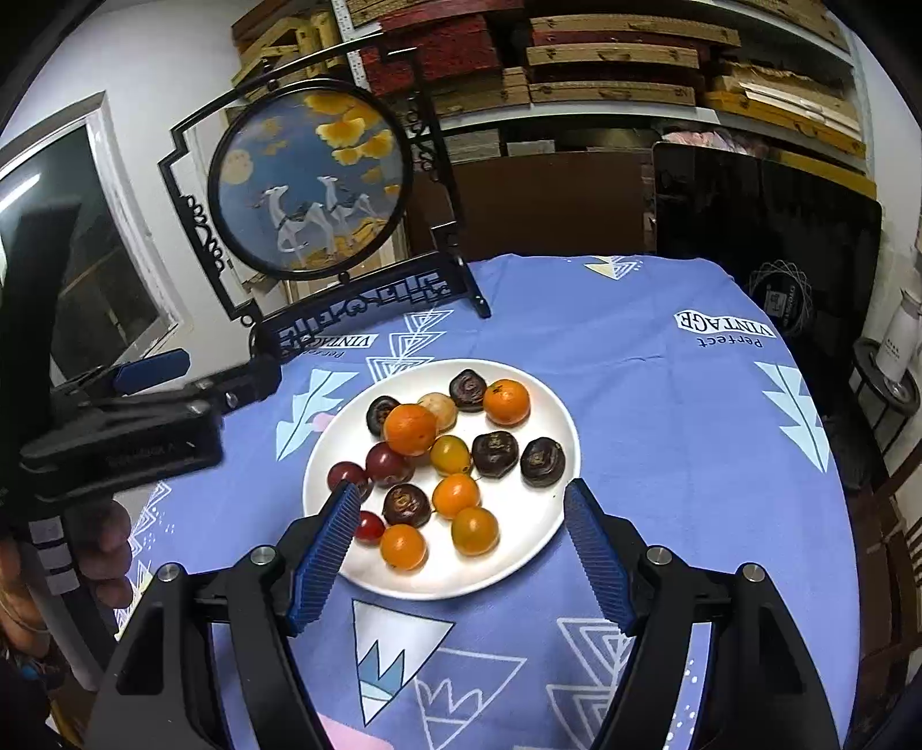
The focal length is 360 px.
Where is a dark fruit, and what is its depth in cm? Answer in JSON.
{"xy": [494, 452], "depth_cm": 30.4}
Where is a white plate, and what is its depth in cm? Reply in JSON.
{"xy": [529, 514], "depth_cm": 27.4}
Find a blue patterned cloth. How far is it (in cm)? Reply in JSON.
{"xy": [702, 438], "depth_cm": 28.1}
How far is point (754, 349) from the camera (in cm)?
33.3
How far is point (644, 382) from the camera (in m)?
0.350
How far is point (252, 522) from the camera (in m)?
0.326
